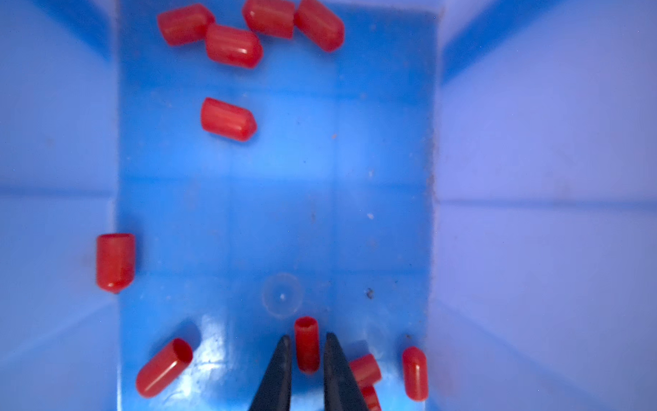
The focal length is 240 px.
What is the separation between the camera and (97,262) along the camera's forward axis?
3.06 inches

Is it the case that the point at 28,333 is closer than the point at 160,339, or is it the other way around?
the point at 28,333

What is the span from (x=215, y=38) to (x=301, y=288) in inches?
3.68

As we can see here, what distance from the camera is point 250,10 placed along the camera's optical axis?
0.09 m

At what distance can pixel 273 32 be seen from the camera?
9.1 cm

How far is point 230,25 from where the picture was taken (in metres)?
0.09

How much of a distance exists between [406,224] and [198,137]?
91 millimetres

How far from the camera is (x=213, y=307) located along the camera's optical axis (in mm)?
93

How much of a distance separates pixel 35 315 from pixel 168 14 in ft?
0.32

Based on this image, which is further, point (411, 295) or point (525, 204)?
point (411, 295)

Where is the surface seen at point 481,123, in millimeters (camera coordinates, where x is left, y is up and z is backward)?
(-49, 24, -82)

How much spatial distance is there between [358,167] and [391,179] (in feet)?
0.05

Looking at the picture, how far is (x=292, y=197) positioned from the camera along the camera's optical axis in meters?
0.10

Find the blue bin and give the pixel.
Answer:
(537, 143)

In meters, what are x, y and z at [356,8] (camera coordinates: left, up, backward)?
(-0.011, 0.074, -0.100)

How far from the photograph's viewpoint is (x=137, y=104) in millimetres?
87

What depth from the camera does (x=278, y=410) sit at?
61 millimetres
